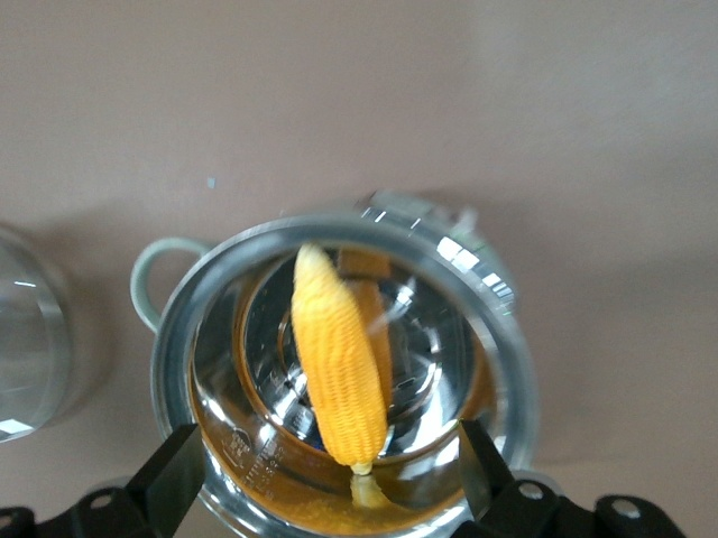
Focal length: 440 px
object width the corn at <330, 336>: 1.8 inches
depth reading for the pot at <228, 376>: 12.6 inches
